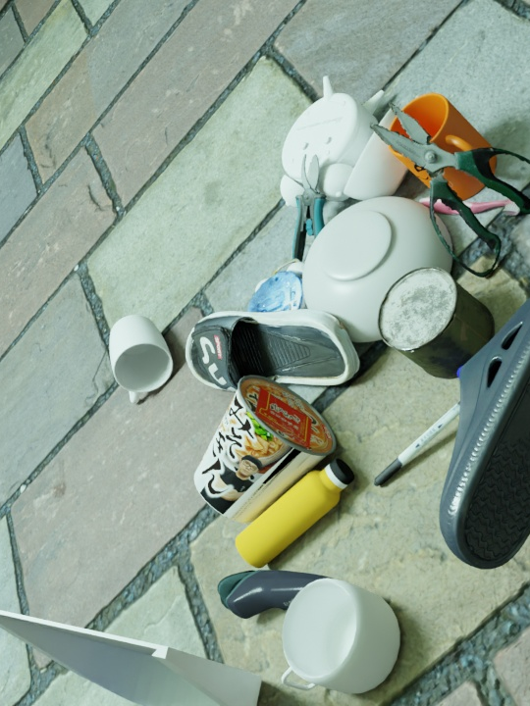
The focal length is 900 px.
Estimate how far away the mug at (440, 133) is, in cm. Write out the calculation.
Opposite edges: (403, 106), (481, 190)
Real size across the line of sight ≈ 12.2 cm
Apparent size = √((481 - 403)² + (190 - 106)²) = 115 px
Distance = focal length · real size / apparent size = 900 · 12.2 / 115 = 95.5 cm
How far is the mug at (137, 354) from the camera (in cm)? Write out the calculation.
Opposite edges: (115, 323), (161, 387)
Real size across the line of sight ≈ 11.0 cm
Apparent size = √((161 - 115)² + (387 - 323)²) = 79 px
Distance = focal length · real size / apparent size = 900 · 11.0 / 79 = 125.3 cm
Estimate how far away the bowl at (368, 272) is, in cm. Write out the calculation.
Opposite edges: (309, 309), (417, 201)
Real size across the line of sight ≈ 16.6 cm
Apparent size = √((417 - 309)² + (309 - 201)²) = 153 px
Distance = focal length · real size / apparent size = 900 · 16.6 / 153 = 97.6 cm
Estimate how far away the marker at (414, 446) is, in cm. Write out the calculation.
Opposite edges: (374, 485), (460, 406)
Real size across the line of sight ≈ 11.2 cm
Apparent size = √((460 - 374)² + (485 - 406)²) = 117 px
Distance = focal length · real size / apparent size = 900 · 11.2 / 117 = 86.2 cm
